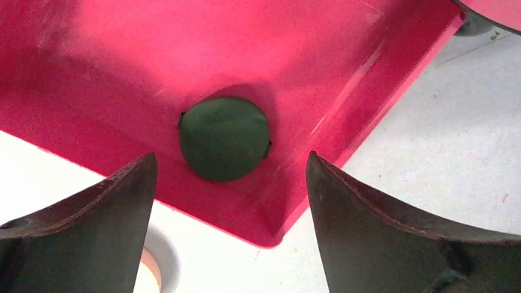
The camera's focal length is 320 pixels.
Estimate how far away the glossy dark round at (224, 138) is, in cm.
18.0
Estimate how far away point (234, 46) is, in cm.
17.6
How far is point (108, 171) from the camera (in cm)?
14.7
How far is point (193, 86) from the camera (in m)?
0.181
